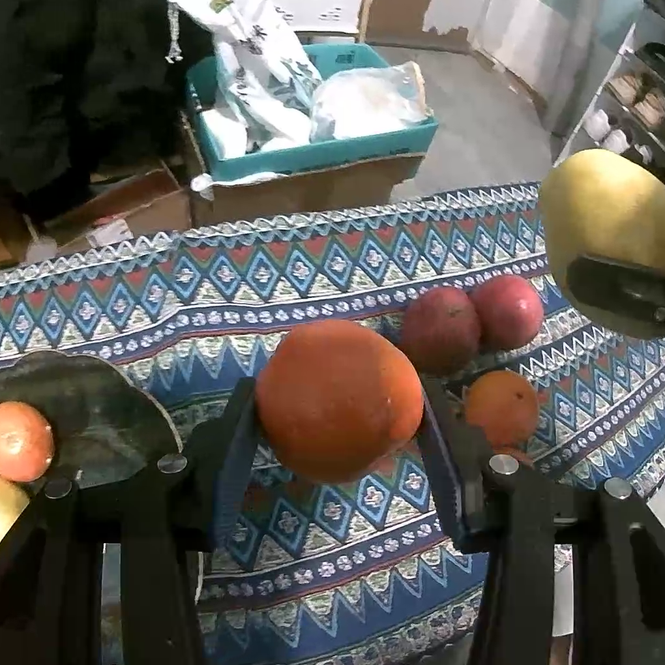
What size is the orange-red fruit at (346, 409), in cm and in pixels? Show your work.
True span ≈ 4.0 cm
Opposite edges: (271, 358), (400, 447)
Span in pixels = √((400 − 271)² + (447 − 358)²) = 157 px
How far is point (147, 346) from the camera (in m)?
0.303
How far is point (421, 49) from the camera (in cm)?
158.7
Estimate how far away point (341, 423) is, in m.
0.089
